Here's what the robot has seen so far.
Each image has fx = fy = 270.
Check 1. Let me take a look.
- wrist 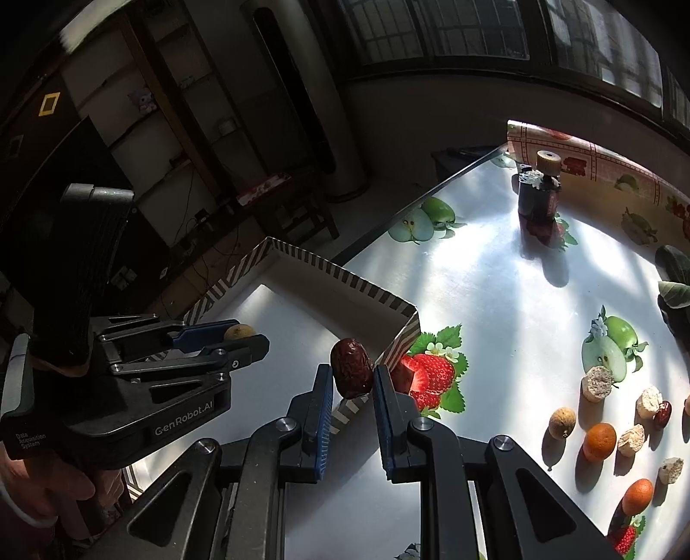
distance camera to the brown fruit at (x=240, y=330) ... 185 mm
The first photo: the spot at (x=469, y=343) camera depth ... 217 mm
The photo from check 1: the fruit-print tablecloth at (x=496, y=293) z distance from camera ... 235 mm
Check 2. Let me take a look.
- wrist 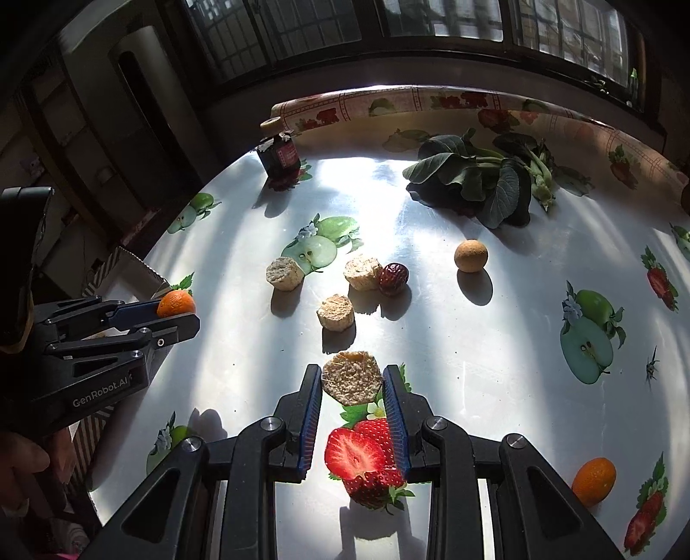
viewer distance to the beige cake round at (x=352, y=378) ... 113 mm
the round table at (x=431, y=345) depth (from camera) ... 180 mm
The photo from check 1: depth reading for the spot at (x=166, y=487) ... 44 mm
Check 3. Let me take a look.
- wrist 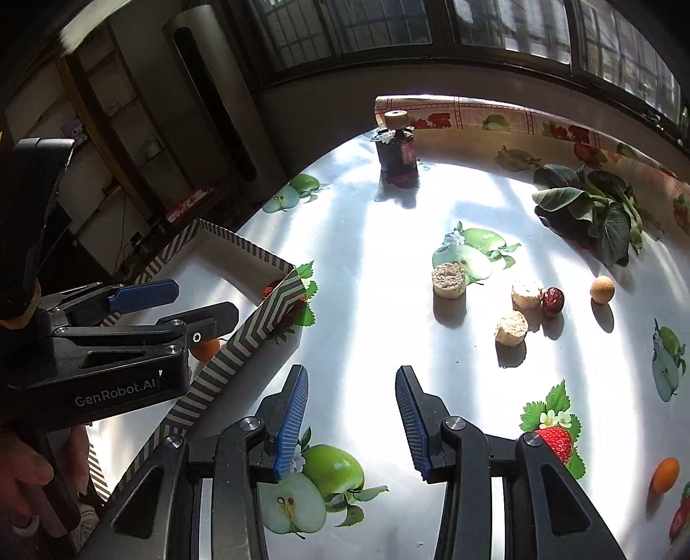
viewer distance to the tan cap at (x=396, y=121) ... 293 mm
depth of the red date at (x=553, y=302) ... 172 mm
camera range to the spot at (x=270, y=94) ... 1323 mm
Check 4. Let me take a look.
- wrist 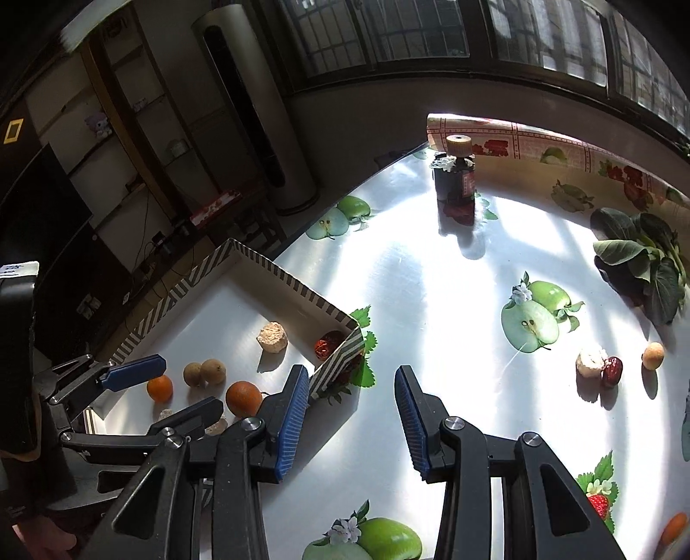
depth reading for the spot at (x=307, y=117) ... 1471 mm
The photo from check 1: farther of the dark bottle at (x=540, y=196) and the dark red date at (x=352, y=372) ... the dark bottle
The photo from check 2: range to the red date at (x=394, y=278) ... 196 mm
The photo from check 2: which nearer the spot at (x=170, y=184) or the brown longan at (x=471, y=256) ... the brown longan at (x=471, y=256)
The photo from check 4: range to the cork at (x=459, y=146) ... 263 mm
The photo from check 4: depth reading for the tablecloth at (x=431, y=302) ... 242 mm
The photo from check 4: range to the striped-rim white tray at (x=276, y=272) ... 267 mm
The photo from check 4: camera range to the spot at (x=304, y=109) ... 1421 mm
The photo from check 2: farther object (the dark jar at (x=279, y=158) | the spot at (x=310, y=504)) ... the dark jar at (x=279, y=158)
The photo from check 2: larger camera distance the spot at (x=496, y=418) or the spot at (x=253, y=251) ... the spot at (x=253, y=251)
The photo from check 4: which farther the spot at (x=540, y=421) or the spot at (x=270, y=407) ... the spot at (x=540, y=421)
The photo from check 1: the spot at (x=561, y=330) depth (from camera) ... 189 mm
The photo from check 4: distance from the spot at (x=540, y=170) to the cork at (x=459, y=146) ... 191 mm
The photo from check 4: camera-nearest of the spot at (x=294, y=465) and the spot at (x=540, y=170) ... the spot at (x=294, y=465)
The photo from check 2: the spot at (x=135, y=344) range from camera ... 111 mm
